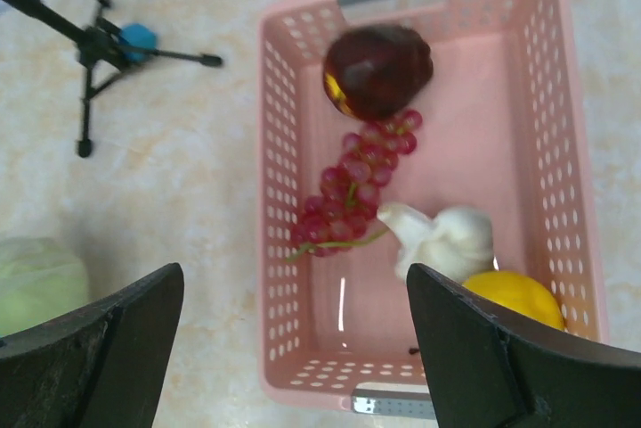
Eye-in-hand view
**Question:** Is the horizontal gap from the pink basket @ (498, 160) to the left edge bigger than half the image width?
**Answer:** yes

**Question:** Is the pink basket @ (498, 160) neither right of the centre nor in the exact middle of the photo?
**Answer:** no

